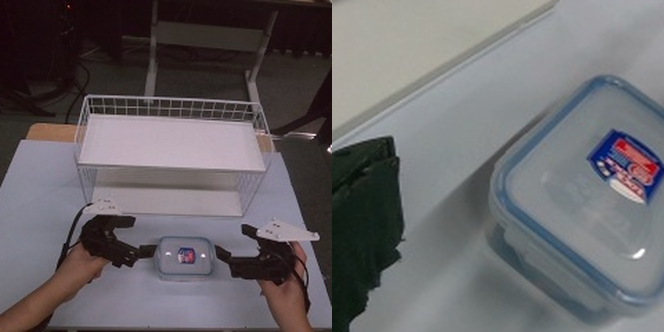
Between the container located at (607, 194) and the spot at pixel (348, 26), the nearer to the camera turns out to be the container located at (607, 194).
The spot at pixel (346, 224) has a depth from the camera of 7.6 cm.
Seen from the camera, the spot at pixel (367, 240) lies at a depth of 8.3 cm.
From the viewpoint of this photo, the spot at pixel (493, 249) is 21.9 cm away.
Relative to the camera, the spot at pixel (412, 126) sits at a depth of 25.0 cm.
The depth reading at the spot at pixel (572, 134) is 20.6 cm.
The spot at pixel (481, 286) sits 20.7 cm from the camera.
